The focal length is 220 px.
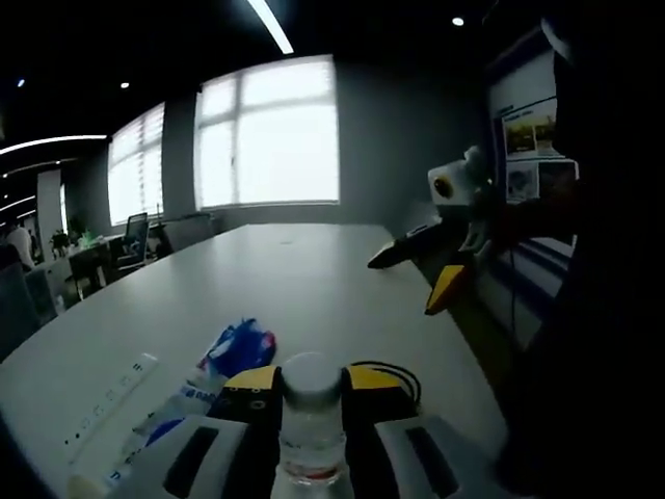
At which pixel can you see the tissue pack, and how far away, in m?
[240, 345], 0.338 m

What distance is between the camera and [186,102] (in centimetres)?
174.5

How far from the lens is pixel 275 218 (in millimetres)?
2081

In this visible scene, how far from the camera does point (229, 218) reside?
2160 millimetres

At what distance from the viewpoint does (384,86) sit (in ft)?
4.93

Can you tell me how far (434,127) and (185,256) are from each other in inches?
84.84

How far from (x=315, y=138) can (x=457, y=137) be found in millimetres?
1349

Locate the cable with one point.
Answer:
(418, 386)

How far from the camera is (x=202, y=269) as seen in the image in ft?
2.43

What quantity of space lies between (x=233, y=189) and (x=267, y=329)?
2.07 m

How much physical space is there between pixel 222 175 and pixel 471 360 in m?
2.48

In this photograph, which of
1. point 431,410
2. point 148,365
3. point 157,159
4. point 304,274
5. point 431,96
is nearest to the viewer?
point 431,410

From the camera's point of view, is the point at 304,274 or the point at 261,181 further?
the point at 261,181

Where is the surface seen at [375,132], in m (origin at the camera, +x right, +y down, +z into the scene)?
(0.451, -1.153, 1.672)

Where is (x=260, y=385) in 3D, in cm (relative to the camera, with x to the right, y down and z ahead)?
(-2.8, 5.4, 8.4)

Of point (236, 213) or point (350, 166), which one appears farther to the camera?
point (236, 213)

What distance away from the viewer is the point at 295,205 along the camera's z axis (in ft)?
6.62

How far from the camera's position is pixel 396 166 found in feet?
5.71

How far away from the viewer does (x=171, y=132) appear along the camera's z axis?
1.89 meters
